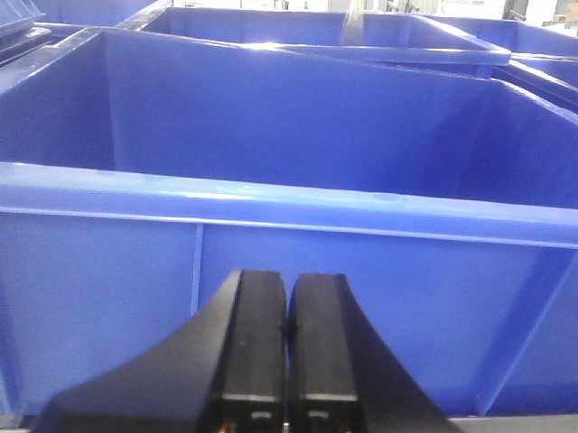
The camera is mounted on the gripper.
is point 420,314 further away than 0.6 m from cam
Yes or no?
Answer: no
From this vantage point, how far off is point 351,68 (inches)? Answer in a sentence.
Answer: Relative to the camera, point 351,68 sits at a depth of 20.0 in.
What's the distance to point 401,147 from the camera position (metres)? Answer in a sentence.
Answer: The depth of point 401,147 is 0.550 m.
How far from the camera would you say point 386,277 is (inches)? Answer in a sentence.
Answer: The estimated depth of point 386,277 from the camera is 9.4 in.
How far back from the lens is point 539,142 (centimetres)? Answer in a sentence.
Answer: Point 539,142 sits 42.8 cm from the camera.
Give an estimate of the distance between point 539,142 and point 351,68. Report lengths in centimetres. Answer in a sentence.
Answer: The straight-line distance between point 539,142 and point 351,68 is 20.6 cm.
